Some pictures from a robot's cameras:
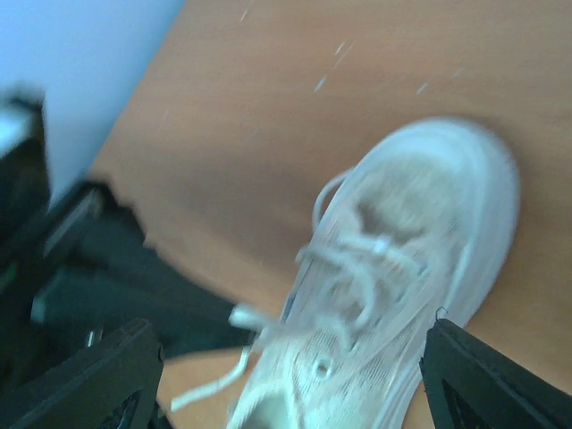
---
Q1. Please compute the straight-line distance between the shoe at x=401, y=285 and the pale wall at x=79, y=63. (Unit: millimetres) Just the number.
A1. 654

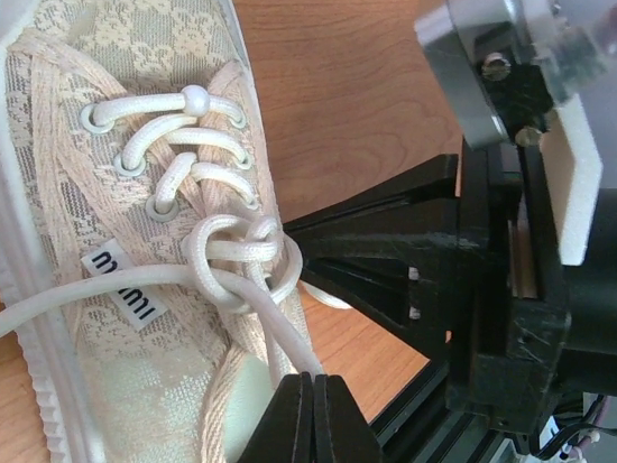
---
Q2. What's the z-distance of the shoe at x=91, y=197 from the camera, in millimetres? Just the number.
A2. 120

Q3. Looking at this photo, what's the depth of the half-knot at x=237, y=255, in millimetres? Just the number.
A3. 116

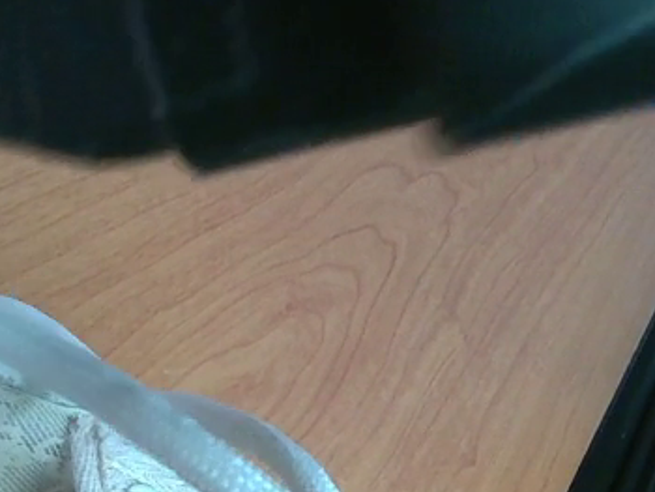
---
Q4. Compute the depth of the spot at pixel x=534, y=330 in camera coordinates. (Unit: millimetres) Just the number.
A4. 349

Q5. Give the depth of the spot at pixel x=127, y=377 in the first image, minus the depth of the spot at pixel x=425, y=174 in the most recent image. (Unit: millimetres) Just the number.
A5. -274

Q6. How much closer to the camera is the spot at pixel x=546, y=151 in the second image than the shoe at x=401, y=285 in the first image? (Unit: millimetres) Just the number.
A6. 42

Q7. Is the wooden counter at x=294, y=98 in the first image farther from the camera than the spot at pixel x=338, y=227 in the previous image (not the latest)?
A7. yes

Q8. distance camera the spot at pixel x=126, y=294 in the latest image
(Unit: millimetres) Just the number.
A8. 228

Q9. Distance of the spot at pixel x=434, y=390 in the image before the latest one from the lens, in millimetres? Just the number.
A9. 287

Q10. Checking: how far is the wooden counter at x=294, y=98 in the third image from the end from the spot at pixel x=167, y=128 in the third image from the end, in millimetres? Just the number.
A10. 223

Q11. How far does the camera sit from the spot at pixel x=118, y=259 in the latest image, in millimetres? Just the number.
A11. 232

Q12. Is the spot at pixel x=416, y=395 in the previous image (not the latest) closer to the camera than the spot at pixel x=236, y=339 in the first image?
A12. no

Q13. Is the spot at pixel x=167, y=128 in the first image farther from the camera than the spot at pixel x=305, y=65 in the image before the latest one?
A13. yes

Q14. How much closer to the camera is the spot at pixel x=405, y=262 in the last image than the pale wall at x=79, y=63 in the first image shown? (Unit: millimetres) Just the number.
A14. 276

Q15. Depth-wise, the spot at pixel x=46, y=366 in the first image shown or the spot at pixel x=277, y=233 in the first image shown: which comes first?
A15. spot at pixel x=46, y=366 in the first image shown

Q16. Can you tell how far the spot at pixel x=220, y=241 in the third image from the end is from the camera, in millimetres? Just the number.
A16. 332

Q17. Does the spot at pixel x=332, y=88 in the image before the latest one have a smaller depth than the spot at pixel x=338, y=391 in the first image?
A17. no

